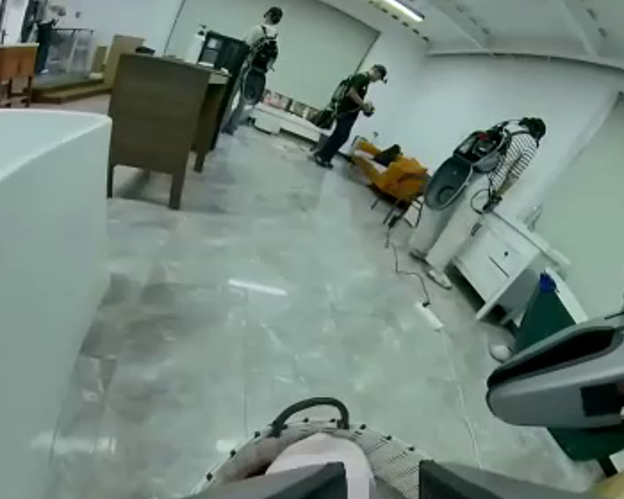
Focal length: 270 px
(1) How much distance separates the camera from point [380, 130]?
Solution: 17.9 feet, roughly.
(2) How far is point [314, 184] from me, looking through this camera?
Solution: Somewhere near 10.2 feet.
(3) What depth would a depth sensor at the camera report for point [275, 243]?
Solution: About 5.4 feet from the camera.
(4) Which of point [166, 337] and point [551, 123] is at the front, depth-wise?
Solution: Point [166, 337] is nearer the lens.
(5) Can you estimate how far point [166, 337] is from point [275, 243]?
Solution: Approximately 2.9 feet.
